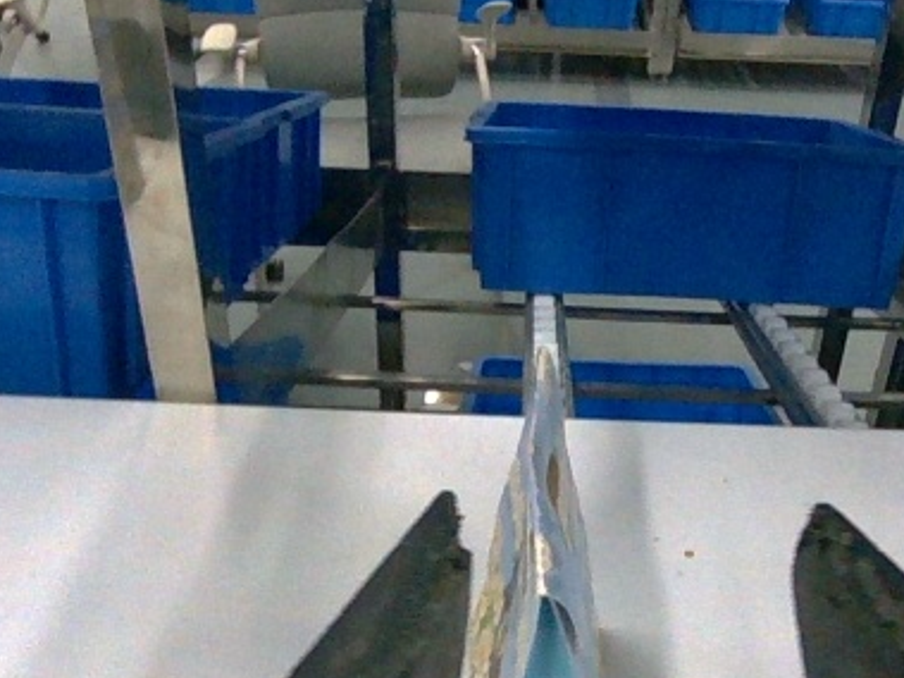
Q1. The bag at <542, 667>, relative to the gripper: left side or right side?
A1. left

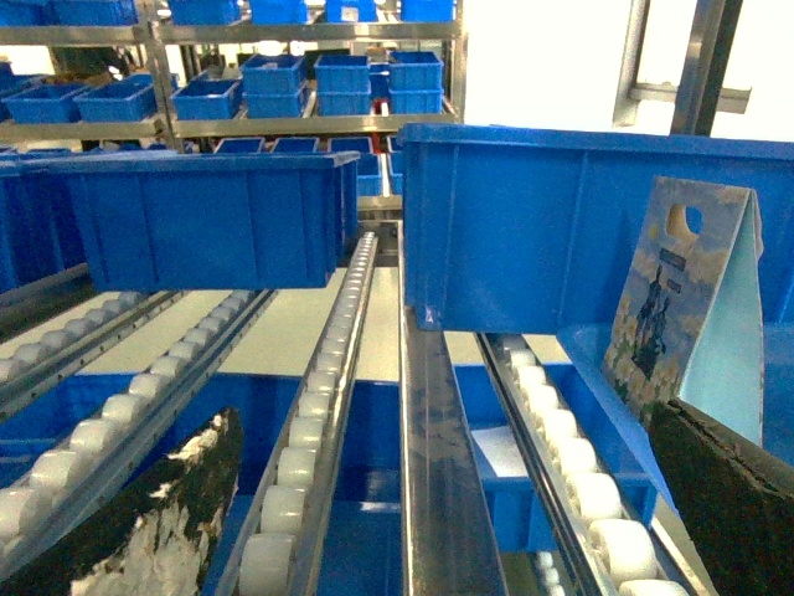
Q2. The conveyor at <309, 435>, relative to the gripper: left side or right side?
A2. left

